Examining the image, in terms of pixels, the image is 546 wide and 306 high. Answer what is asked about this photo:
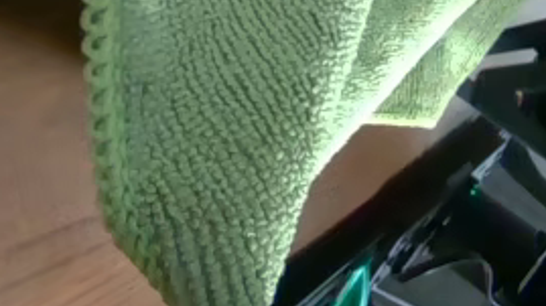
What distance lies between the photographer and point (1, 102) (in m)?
0.113

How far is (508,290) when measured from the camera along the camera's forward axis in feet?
1.515

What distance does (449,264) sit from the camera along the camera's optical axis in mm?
484

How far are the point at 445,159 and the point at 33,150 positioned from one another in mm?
395

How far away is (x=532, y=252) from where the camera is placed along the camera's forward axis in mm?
464

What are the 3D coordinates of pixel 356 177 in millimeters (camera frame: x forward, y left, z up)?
(369, -44, -13)

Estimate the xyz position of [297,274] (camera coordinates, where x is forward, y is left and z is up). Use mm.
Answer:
(364, -12, -65)

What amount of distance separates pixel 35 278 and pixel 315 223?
217mm

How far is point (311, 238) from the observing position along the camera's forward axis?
375mm

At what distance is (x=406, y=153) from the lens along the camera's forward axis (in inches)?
17.34

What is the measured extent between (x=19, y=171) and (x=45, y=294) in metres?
0.055

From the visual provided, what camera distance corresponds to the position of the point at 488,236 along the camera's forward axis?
1.560 feet

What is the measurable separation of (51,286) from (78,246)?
14 mm

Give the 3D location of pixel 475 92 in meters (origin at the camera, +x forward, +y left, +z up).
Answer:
(0.271, -0.081, 0.025)

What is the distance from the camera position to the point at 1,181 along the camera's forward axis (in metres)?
0.128

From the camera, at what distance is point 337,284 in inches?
15.69

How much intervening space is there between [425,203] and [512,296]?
84mm

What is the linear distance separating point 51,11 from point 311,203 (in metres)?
0.234
